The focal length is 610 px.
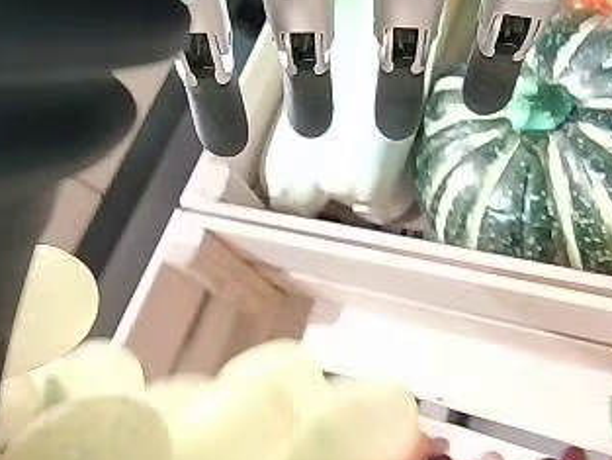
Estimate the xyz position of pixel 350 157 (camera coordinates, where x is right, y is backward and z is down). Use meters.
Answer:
(0.035, -0.468, -0.053)

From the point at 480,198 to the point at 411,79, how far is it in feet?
0.803

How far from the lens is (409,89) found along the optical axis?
7.02 inches

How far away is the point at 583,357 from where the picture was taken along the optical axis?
0.396m

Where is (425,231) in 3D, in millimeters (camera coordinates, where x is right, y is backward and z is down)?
(90, -456, 2)

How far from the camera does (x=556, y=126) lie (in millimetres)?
397

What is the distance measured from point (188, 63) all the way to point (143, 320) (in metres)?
0.313

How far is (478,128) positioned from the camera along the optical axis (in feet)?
1.391

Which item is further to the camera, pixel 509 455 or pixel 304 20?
pixel 509 455

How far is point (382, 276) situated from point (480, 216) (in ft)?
0.256

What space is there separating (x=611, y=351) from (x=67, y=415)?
0.361 metres

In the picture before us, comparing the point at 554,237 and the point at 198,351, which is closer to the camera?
the point at 554,237

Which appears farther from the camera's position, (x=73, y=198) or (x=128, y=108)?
(x=73, y=198)

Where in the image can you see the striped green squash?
[583,155]

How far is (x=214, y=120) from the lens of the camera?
0.172 meters

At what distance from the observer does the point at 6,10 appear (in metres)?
0.049

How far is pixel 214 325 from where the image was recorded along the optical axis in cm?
49.9

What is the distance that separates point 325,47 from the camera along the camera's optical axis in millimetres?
157
